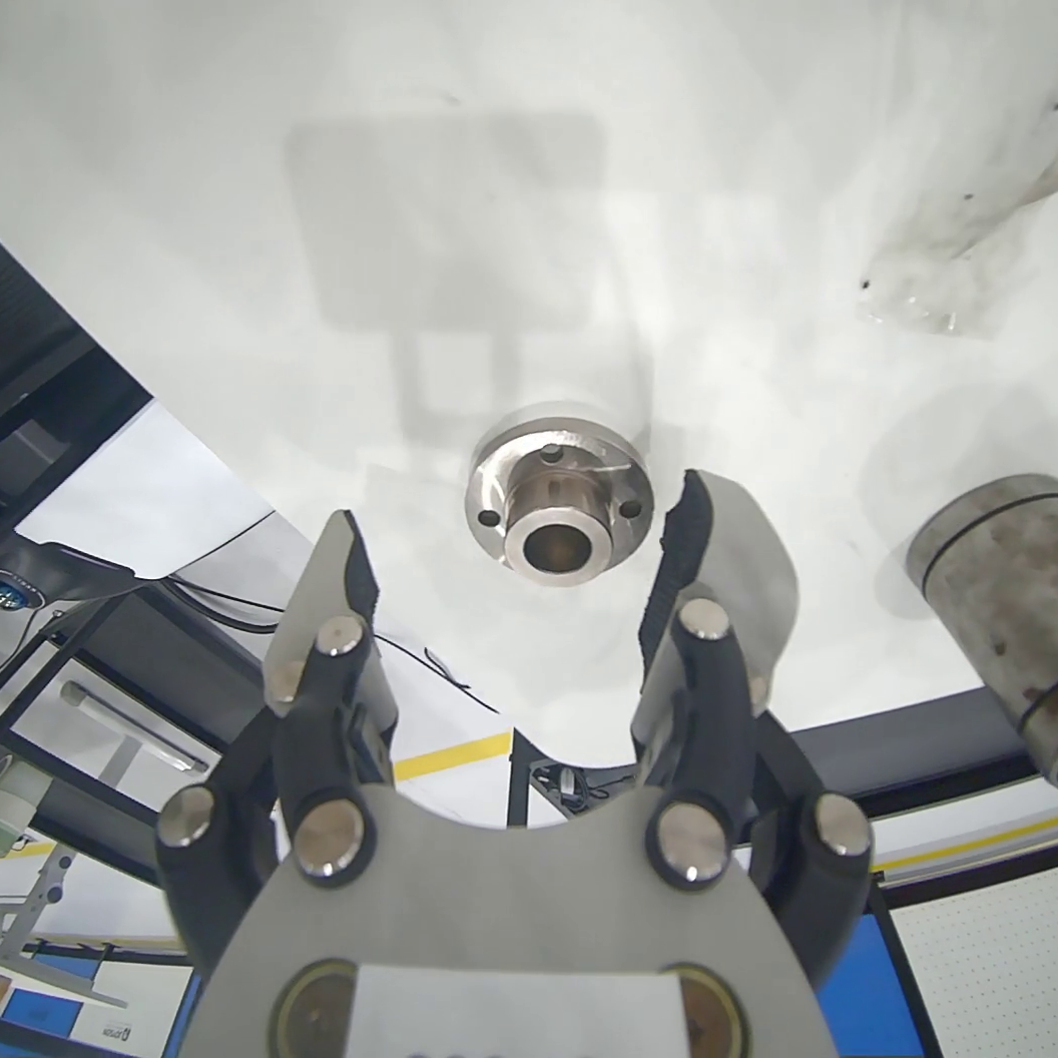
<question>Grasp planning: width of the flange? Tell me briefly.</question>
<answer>Best guess: 5.4 centimetres.</answer>
